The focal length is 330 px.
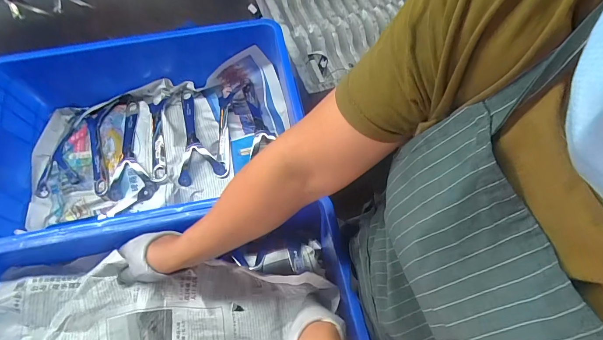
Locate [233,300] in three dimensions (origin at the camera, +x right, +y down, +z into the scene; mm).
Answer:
(-100, 191, 489)

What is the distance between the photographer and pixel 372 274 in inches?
13.77

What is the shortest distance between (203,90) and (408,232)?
0.584 meters

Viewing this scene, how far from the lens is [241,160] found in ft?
2.097

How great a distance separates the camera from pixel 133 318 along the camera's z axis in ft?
1.559

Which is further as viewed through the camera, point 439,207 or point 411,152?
point 411,152

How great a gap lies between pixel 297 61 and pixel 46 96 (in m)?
0.500

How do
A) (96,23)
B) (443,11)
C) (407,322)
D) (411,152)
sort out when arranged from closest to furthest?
(443,11)
(411,152)
(407,322)
(96,23)

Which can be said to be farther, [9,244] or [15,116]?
[15,116]

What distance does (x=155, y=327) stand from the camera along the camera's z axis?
1.507 feet

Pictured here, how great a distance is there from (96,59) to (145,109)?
11.8 cm

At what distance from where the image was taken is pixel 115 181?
61.4 centimetres

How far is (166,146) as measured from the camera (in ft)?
2.078

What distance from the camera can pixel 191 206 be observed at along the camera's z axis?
48.1 cm

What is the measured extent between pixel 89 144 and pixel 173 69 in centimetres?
22.0

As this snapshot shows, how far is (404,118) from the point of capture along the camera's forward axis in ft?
0.850

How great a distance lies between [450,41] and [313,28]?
624mm

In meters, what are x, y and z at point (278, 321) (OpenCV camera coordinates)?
(-0.034, 0.226, 0.499)

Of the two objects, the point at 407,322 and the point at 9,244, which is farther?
the point at 9,244

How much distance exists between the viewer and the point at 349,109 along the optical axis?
0.285 m

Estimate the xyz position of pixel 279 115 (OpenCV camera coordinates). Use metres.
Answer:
(-0.044, -0.110, 0.668)

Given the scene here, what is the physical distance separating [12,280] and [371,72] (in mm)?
577

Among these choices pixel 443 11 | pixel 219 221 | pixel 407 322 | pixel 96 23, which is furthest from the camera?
pixel 96 23
